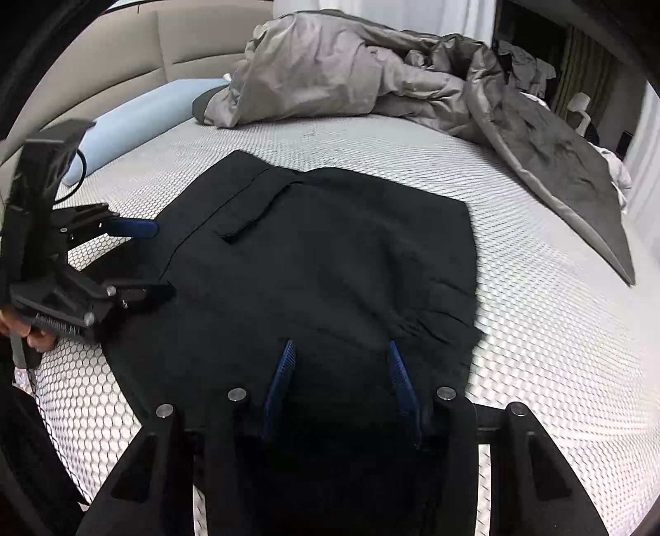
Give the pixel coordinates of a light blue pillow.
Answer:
[136,119]

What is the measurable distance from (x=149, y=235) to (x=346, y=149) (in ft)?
1.138

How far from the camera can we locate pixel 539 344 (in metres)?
0.172

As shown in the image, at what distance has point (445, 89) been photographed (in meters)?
0.497

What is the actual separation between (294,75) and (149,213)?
1.307 ft

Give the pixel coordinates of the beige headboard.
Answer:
[123, 62]

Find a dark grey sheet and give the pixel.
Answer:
(569,165)

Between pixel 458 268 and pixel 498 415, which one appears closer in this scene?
pixel 498 415

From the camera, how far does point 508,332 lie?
0.590ft

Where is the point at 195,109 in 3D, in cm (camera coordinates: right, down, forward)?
(-40.7, -49.6, 50.0)

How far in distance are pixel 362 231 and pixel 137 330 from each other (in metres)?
0.187

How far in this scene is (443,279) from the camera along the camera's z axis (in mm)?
176

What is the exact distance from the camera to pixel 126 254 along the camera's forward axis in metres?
0.183

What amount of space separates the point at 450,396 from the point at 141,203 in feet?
1.415

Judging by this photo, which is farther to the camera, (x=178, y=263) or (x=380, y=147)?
(x=380, y=147)

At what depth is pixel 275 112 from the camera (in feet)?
1.535

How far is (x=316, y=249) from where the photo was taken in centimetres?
18.2

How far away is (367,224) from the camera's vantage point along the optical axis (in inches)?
7.74

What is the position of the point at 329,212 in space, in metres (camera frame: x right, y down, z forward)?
(-0.008, -0.059, 0.203)
